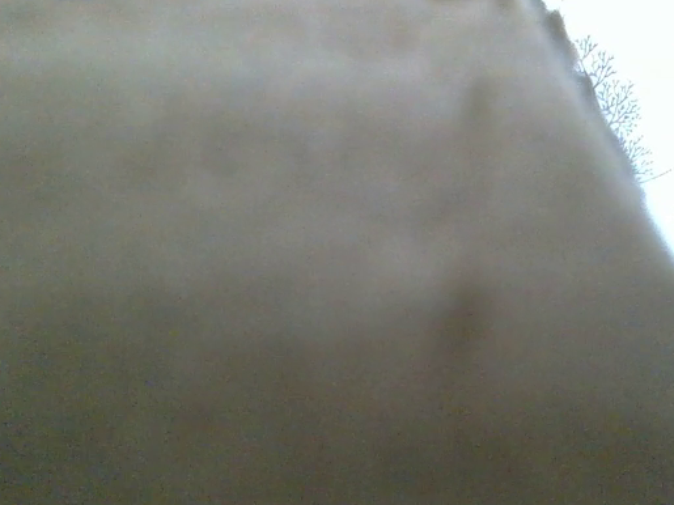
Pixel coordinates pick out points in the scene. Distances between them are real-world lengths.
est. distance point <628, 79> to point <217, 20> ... 0.118 m
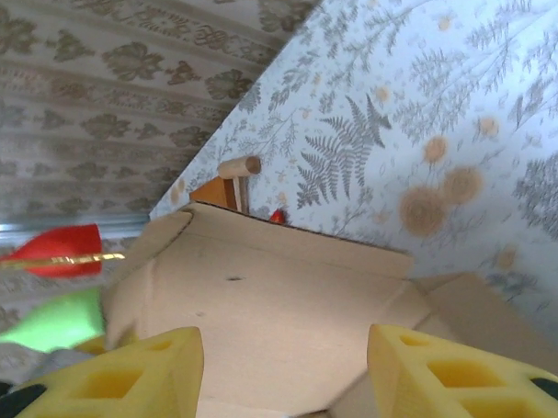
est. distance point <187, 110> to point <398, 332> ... 0.538 m
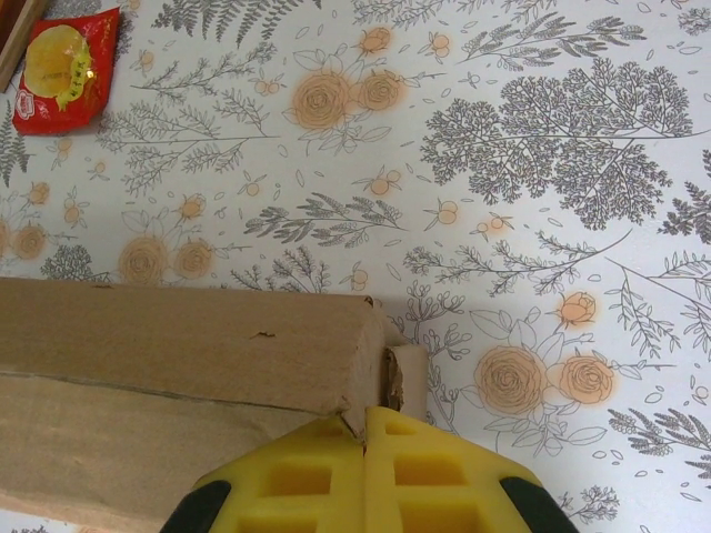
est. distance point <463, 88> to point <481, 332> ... 0.157 m
